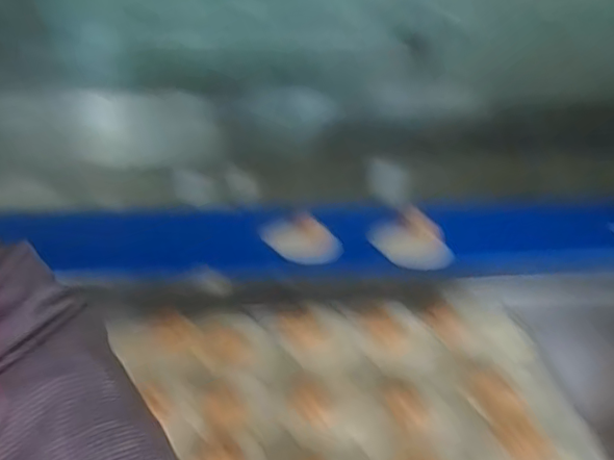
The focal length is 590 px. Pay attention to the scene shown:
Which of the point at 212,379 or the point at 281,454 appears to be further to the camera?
the point at 212,379

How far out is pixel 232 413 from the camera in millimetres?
603

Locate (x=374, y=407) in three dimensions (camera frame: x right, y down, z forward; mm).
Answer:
(71, 190, 622)

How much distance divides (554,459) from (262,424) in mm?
280

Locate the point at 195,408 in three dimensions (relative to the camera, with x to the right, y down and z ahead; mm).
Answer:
(-114, 184, 599)

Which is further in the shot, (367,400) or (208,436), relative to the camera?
(367,400)

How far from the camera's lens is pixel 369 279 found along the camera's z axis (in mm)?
928

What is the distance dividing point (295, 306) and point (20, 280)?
0.494m

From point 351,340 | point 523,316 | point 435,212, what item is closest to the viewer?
point 351,340

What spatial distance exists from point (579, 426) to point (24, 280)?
563 millimetres

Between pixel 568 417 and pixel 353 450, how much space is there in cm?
23.8

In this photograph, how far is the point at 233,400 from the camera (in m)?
0.619

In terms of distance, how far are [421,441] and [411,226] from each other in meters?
0.465

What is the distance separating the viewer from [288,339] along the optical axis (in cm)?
71.5

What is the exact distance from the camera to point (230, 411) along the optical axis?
0.605m

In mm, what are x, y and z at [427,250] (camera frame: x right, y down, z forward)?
(192, 35, 943)

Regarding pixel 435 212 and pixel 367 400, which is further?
pixel 435 212

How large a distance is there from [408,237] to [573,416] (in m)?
0.410

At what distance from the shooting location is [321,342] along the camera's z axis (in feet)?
2.336

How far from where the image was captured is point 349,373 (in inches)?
26.29

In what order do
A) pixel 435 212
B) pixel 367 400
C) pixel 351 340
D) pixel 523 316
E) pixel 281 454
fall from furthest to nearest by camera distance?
1. pixel 435 212
2. pixel 523 316
3. pixel 351 340
4. pixel 367 400
5. pixel 281 454

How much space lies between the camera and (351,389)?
25.50 inches

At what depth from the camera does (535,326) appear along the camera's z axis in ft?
3.167
